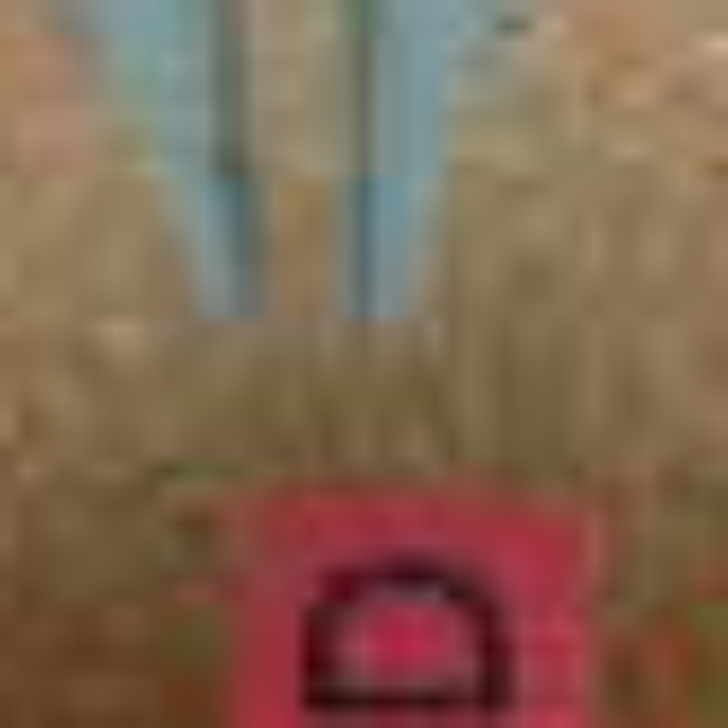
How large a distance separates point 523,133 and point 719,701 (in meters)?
0.085

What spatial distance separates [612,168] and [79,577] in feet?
0.299

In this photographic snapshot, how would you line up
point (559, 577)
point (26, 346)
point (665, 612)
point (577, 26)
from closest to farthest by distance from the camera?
point (559, 577), point (665, 612), point (26, 346), point (577, 26)

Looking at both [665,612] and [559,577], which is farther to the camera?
[665,612]

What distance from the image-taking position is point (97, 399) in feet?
0.787

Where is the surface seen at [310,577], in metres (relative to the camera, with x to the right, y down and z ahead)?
(-0.005, 0.021, 0.188)

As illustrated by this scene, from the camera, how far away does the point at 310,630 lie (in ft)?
0.607

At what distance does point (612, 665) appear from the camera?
8.66 inches

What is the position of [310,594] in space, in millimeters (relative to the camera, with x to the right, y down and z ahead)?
(-5, 23, 187)

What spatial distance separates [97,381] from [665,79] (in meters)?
0.091

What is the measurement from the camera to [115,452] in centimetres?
23.6

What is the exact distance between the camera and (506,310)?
9.68 inches

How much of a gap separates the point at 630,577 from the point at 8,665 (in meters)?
0.074

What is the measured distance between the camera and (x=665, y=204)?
0.832ft

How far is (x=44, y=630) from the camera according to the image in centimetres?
22.4

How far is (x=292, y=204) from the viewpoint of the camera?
255 mm

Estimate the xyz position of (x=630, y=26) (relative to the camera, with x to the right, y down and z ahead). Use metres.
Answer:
(0.039, -0.049, 0.270)

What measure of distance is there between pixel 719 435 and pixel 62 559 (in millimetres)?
82

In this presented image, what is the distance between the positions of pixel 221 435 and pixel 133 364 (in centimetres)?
1.6

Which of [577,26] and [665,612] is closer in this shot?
[665,612]

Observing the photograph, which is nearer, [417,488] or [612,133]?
[417,488]

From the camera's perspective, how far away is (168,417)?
0.782 ft

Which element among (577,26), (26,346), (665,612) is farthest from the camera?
(577,26)
